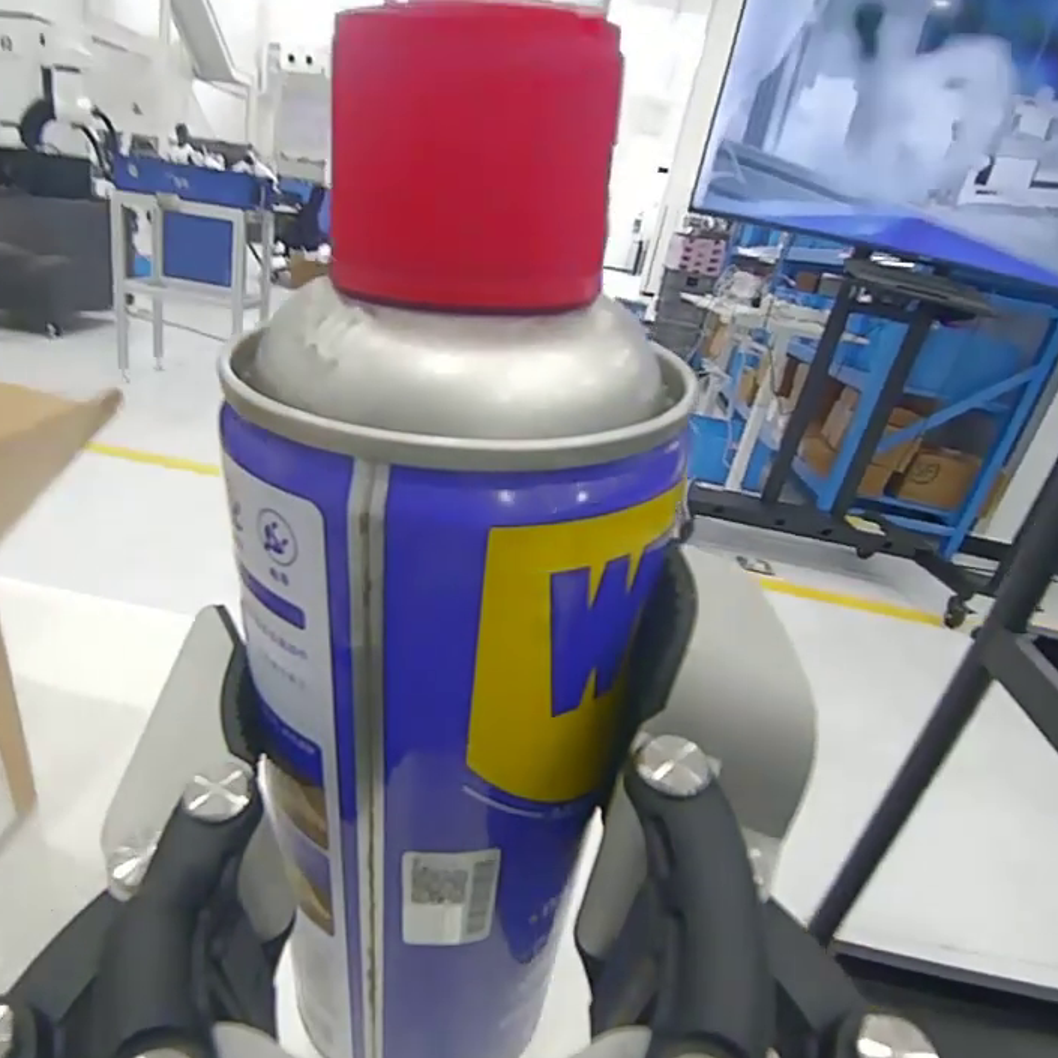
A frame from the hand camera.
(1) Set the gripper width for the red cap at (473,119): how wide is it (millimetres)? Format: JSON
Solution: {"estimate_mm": 28}
